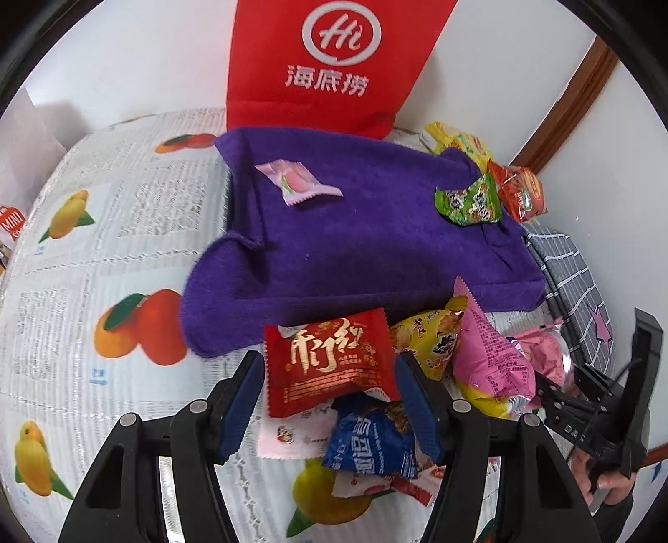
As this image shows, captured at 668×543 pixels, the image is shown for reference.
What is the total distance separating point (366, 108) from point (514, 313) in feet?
1.001

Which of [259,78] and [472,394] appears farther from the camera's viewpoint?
[259,78]

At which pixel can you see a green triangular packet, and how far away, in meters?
(470, 201), 0.245 meters

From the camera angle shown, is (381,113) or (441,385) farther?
(381,113)

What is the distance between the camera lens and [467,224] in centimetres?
25.8

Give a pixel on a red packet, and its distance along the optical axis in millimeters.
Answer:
(330, 364), 124 millimeters

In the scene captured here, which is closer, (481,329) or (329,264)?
(481,329)

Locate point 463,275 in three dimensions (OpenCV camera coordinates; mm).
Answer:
(135, -15, 235)

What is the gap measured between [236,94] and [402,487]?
384 millimetres

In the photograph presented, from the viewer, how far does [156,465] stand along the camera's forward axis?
56 mm

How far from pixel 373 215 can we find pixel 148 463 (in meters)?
0.247

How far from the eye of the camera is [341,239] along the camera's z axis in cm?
21.4

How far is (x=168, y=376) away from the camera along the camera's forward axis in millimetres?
130

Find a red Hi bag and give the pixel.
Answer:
(338, 63)

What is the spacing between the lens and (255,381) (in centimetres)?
10.0

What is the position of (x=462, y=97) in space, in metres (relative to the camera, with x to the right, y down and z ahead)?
(0.258, -0.376, 0.344)

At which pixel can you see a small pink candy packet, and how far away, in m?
(299, 182), 0.198 m

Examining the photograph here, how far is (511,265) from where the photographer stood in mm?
259

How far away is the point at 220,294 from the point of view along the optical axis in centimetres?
12.9

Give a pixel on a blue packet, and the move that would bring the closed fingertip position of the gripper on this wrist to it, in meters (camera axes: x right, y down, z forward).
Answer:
[372,443], offset (0.023, 0.047, -0.012)

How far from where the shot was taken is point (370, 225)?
0.759 feet

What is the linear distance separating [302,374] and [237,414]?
0.166 feet

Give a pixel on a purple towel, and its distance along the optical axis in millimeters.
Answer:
(368, 234), 225 millimeters
